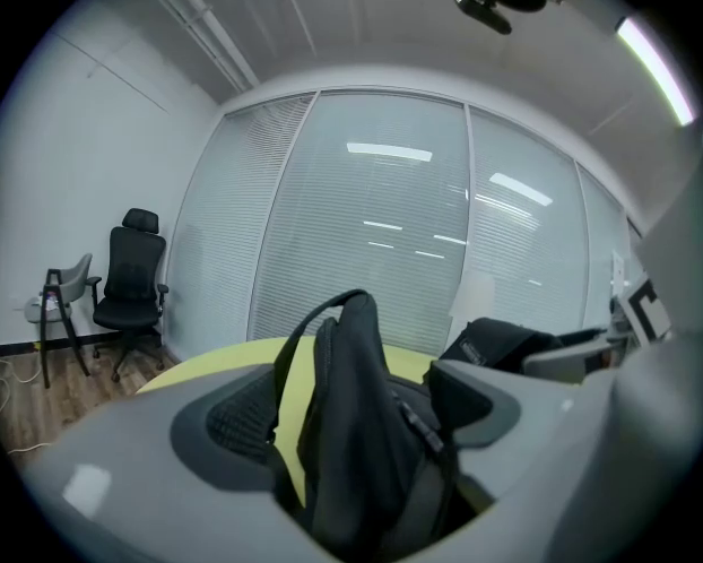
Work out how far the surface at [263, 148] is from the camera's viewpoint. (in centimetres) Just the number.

95.2

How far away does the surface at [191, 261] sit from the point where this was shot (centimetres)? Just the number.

101.3

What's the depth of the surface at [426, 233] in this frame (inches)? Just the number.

30.8

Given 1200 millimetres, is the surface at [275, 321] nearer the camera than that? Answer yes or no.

yes

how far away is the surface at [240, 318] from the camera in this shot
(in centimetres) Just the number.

91.2

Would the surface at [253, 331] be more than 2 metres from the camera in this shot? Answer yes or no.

no

